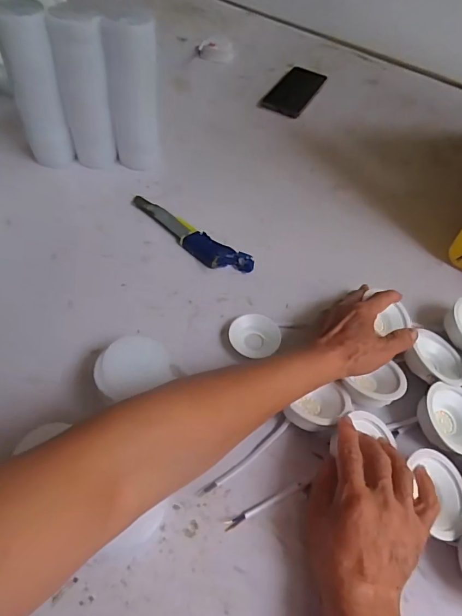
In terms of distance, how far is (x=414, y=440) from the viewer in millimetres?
423

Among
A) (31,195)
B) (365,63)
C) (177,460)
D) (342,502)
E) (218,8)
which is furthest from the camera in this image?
(218,8)

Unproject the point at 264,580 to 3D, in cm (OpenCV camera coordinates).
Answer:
(2.7, 22.2, 34.1)

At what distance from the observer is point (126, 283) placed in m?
0.515

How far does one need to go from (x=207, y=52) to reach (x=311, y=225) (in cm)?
51.1

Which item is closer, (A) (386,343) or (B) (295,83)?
(A) (386,343)

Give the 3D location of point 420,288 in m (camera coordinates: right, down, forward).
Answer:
(0.250, -0.026, 0.552)

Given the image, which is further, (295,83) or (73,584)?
(295,83)

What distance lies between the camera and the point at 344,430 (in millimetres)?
367

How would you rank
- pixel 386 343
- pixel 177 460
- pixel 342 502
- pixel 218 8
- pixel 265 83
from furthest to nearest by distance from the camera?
pixel 218 8 > pixel 265 83 > pixel 386 343 > pixel 342 502 > pixel 177 460

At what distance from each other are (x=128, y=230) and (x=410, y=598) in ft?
1.625

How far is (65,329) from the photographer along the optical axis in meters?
0.462

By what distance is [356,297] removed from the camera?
0.470 m

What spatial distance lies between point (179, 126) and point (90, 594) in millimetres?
664

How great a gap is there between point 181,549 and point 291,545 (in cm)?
9.4

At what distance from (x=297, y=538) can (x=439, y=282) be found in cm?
37.7

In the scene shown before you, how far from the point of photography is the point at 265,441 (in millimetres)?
411

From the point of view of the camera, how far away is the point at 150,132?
61.2 centimetres

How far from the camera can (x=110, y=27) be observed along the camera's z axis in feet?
1.640

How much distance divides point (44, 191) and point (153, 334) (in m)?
0.294

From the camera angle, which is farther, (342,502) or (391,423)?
(391,423)

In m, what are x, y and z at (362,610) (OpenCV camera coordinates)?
(0.092, 0.212, 0.293)

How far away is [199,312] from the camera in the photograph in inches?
19.55
